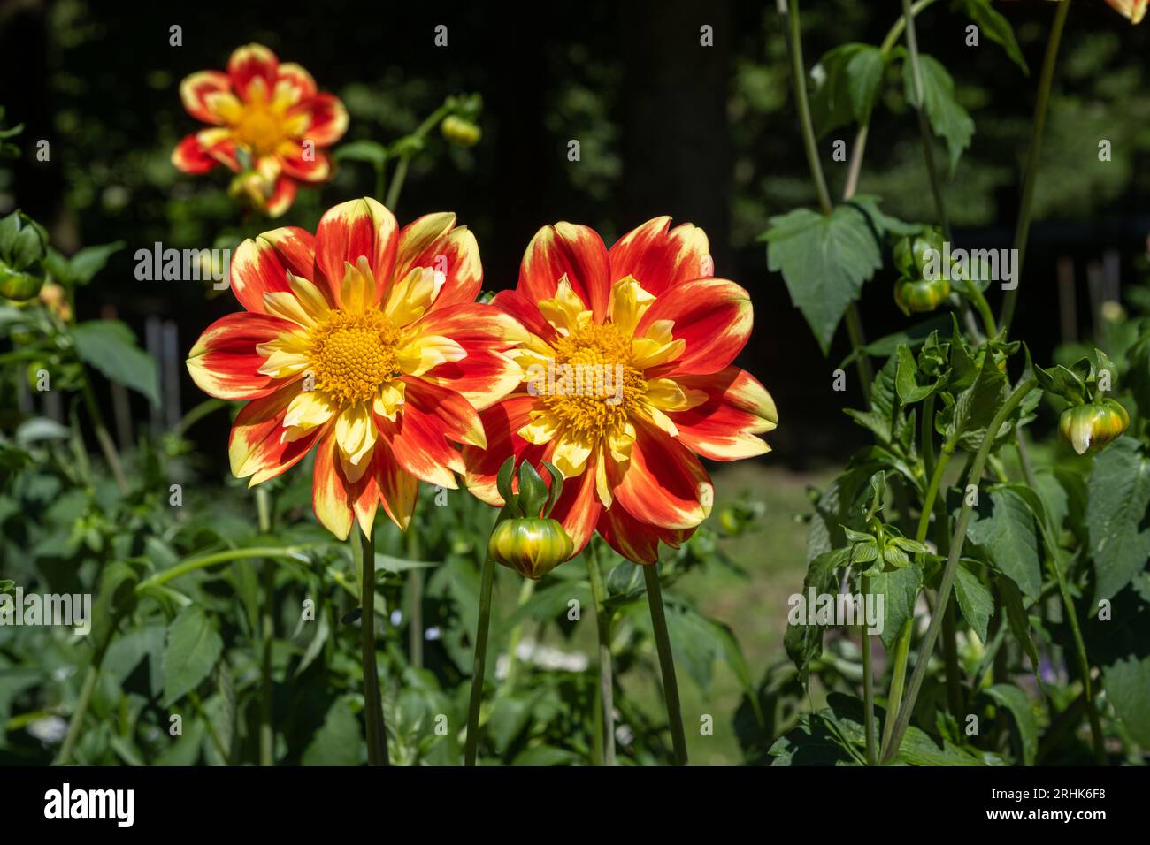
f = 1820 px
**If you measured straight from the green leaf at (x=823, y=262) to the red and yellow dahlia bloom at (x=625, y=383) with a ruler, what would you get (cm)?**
17.6cm

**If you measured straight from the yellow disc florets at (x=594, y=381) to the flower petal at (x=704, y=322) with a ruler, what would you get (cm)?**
4.0cm

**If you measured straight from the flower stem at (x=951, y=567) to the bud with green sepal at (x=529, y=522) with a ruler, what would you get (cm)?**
13.3cm

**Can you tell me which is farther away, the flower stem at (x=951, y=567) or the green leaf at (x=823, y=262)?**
the green leaf

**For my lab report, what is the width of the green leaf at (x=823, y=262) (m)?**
0.045m

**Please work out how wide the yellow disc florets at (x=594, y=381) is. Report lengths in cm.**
3.5cm

